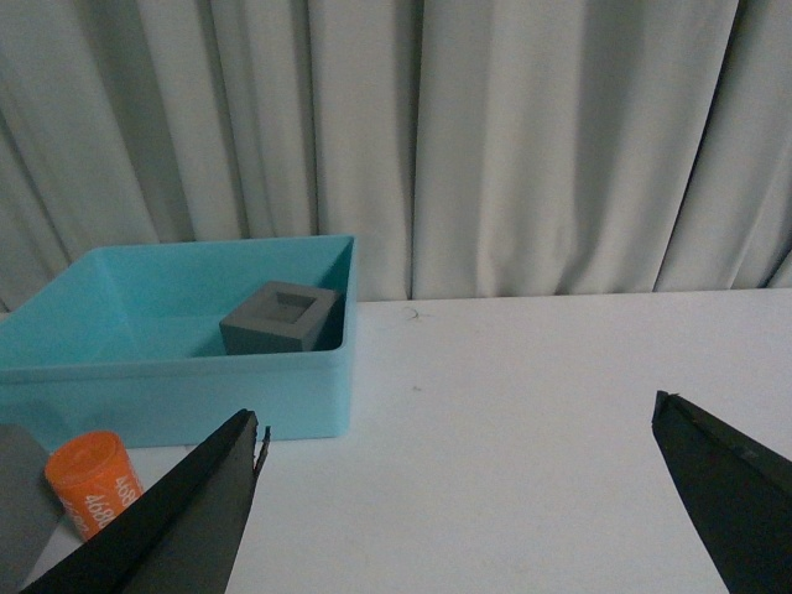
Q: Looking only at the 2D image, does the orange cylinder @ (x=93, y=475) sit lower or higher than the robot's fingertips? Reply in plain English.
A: The orange cylinder @ (x=93, y=475) is lower in the 2D image.
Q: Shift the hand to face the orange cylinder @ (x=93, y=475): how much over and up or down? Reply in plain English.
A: 20.2cm left and 18.2cm down to line up with the orange cylinder @ (x=93, y=475).
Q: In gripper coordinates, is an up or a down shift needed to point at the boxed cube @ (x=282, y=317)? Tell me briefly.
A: Move down.
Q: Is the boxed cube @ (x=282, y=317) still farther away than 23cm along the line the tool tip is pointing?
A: Yes
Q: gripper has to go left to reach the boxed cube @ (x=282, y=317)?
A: Yes
